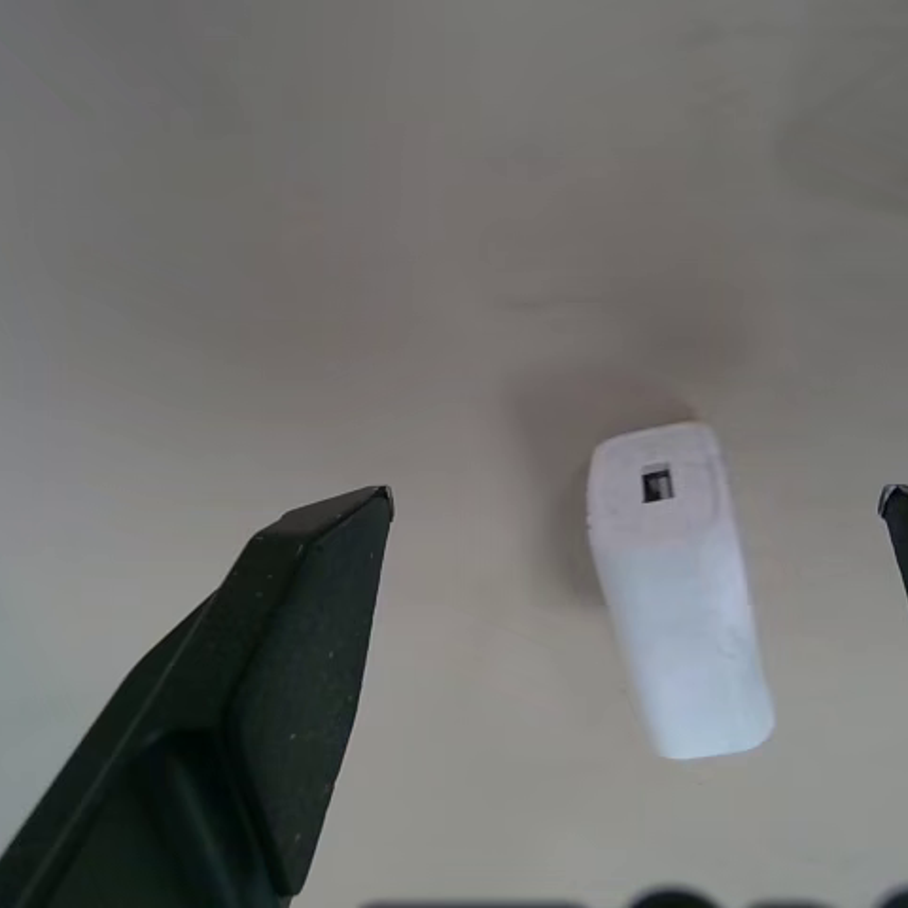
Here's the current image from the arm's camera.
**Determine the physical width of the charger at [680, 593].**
0.023 meters.

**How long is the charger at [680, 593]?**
0.060 meters.

